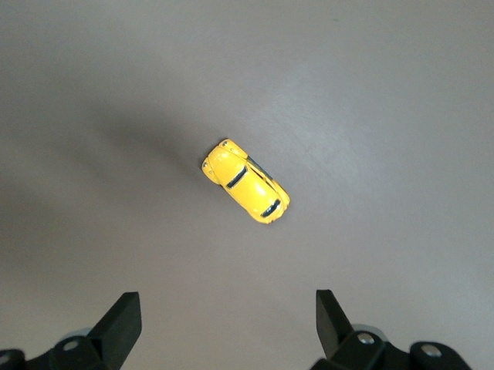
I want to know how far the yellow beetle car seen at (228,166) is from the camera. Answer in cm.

29.4 centimeters, roughly.

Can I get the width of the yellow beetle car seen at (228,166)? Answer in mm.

Around 41 millimeters, I'd say.

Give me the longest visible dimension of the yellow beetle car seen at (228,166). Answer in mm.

97 millimeters or so.

